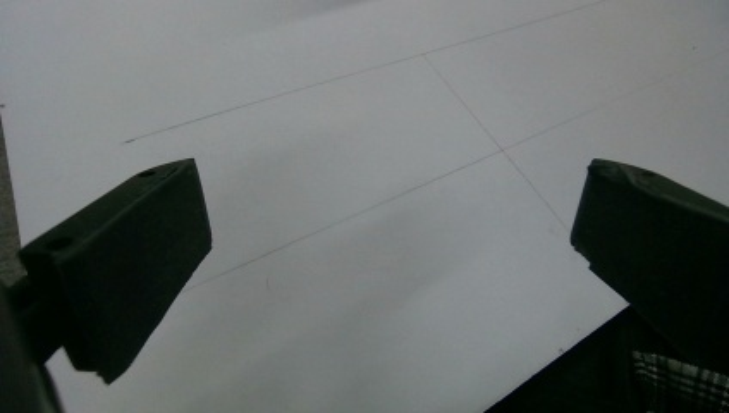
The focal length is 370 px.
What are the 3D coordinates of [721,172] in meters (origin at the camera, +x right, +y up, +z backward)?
(0.237, 0.022, -0.244)

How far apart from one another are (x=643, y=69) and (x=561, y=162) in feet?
0.45

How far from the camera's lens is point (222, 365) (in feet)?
0.49

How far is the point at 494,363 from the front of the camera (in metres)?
0.17

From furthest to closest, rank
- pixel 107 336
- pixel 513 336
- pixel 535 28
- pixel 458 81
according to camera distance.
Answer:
pixel 535 28, pixel 458 81, pixel 513 336, pixel 107 336

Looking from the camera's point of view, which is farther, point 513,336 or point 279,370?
point 513,336

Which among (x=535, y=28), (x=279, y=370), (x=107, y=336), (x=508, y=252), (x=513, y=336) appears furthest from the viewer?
(x=535, y=28)

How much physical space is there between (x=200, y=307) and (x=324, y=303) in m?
0.05

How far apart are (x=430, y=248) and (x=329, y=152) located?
0.08 metres

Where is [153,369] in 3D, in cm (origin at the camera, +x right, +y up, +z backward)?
(-8.3, -6.5, -14.6)

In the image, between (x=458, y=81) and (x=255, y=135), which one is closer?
(x=255, y=135)

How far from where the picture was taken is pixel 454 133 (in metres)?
0.23

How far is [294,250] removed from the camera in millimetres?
180

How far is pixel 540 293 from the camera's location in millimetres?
186

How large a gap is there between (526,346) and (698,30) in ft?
1.13

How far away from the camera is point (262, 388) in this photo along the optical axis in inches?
5.84

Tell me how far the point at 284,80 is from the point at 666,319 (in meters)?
0.22

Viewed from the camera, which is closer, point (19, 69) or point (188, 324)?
point (188, 324)

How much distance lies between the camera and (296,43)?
0.25 metres

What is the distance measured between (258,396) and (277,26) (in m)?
0.23

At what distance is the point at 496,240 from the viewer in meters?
0.20

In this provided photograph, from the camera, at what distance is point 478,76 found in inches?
10.23

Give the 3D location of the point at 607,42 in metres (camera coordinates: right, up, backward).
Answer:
(0.199, 0.133, -0.299)
